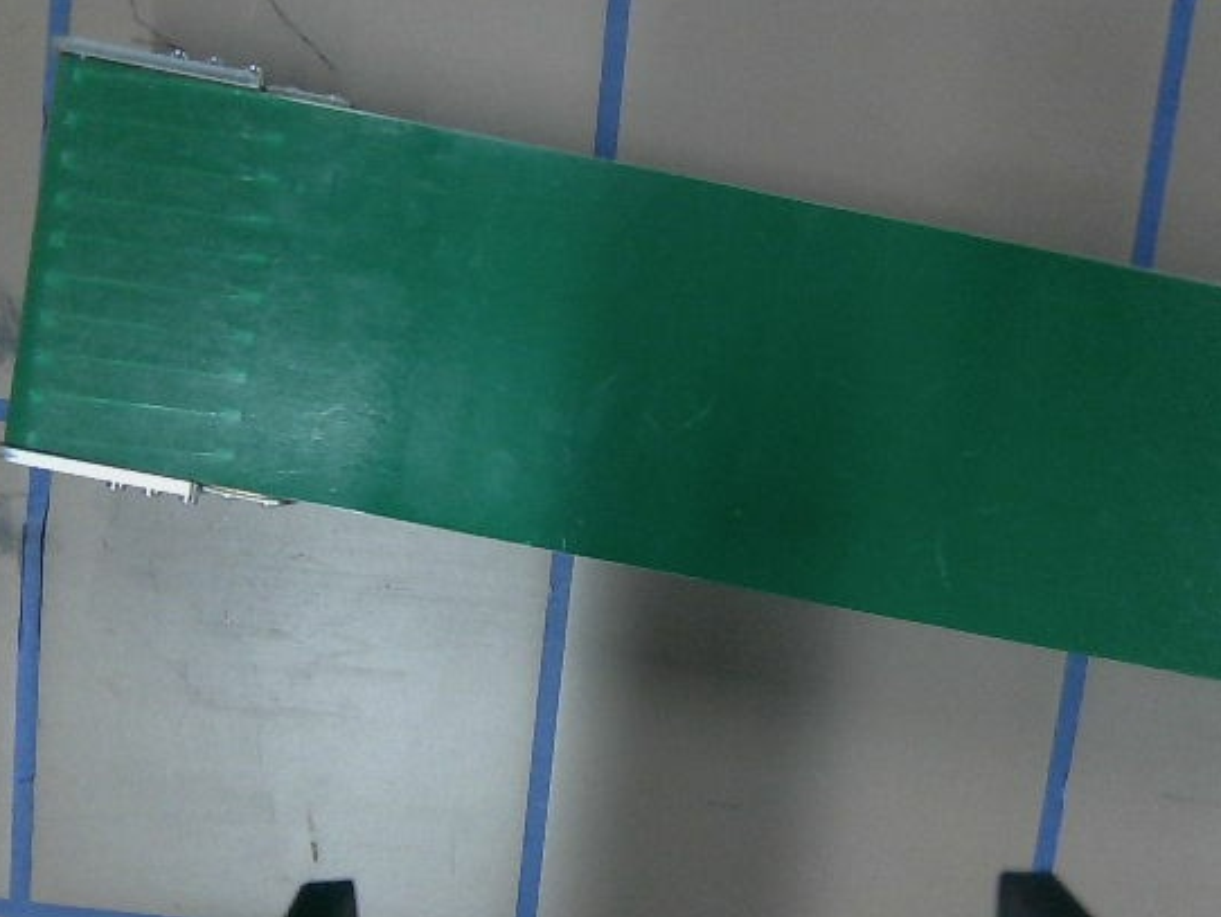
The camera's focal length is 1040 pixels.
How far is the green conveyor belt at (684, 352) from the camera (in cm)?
39.4
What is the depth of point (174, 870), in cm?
49.4
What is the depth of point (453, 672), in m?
0.48
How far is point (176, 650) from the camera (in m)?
0.48
